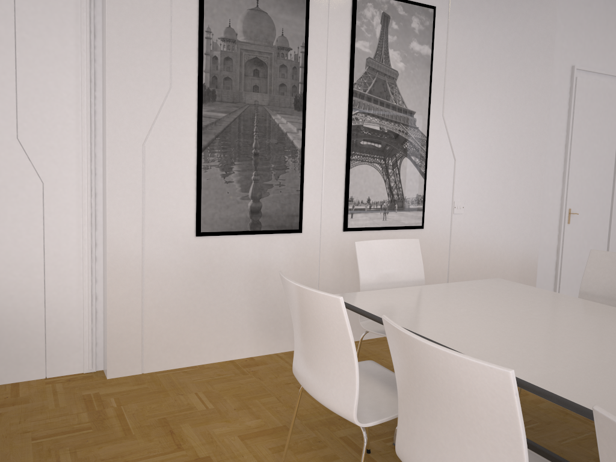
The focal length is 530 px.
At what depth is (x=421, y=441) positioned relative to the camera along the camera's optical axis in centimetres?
152

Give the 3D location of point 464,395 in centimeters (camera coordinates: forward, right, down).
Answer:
(130, 38, 43)

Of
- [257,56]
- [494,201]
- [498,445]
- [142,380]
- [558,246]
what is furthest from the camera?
[558,246]

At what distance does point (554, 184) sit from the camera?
17.8 feet

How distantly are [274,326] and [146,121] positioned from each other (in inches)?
65.6

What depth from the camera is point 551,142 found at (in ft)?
17.5

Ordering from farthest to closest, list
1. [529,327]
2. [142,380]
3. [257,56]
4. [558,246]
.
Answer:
1. [558,246]
2. [257,56]
3. [142,380]
4. [529,327]

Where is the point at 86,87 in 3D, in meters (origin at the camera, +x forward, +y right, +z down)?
(3.22, -1.34, -0.80)

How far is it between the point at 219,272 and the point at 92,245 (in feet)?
2.70

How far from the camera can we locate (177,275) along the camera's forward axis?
3464mm

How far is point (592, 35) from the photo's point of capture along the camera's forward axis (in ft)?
17.9

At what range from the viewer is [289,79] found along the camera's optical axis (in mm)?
3683

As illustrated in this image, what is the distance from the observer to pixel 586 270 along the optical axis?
124 inches

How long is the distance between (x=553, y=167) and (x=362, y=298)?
3640 millimetres

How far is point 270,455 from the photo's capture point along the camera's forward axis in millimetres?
2509

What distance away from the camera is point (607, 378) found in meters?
1.68

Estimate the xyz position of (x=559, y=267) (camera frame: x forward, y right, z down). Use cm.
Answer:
(554, 261, 50)

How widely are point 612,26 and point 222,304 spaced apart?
16.4ft

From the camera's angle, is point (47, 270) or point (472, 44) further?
point (472, 44)

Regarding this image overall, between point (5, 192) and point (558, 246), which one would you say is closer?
point (5, 192)

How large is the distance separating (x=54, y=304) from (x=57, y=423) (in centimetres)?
80

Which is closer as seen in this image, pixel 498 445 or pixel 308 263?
pixel 498 445

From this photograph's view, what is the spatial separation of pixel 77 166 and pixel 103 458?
5.59 ft
